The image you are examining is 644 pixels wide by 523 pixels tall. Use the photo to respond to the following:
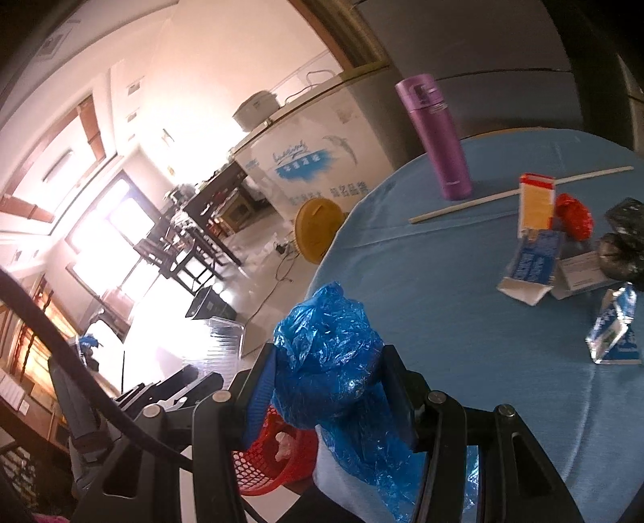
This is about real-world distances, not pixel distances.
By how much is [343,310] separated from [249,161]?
167.0 centimetres

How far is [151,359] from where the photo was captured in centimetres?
224.0

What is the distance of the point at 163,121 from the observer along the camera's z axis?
2.594 m

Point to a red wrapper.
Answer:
[574,215]

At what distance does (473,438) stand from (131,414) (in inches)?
8.00

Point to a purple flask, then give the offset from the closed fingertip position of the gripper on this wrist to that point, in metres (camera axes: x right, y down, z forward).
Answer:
[438,136], offset (0.191, -0.286, 0.205)

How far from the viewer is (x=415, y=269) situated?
0.344 metres

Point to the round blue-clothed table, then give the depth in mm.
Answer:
[442, 281], 304 mm

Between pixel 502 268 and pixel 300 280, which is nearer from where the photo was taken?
pixel 502 268

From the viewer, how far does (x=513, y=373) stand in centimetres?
18.2

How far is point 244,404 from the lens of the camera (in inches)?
2.84

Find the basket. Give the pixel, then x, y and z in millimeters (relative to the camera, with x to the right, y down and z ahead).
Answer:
(265, 462), at (-120, 356, 387)

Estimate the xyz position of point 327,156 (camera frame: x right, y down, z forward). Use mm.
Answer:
(9, -643, 1139)

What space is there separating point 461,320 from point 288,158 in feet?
4.381

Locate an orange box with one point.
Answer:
[535, 200]

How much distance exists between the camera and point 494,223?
1.009 ft

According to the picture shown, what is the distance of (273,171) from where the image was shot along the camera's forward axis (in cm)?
145.3

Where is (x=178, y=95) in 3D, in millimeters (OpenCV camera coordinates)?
(-1843, -2351, 1987)

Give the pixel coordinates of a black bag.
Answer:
(623, 246)

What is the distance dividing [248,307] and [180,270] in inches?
41.98

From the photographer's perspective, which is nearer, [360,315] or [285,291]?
[360,315]

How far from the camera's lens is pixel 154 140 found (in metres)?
3.195

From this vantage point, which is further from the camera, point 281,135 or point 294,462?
point 281,135
